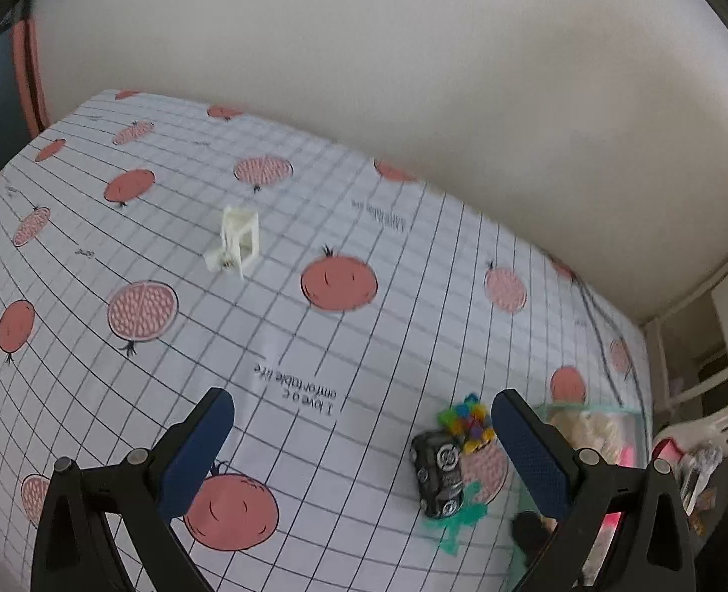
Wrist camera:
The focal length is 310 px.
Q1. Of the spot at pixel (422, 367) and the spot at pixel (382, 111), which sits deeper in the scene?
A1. spot at pixel (382, 111)

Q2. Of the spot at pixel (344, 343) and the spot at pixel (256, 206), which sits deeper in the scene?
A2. spot at pixel (256, 206)

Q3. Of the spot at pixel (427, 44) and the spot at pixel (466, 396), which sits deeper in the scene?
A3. spot at pixel (427, 44)

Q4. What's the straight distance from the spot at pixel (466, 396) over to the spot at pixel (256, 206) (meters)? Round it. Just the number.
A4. 0.28

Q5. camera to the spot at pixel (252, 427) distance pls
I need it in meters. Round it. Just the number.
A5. 0.20

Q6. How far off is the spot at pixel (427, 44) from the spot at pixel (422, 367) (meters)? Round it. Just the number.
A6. 0.41

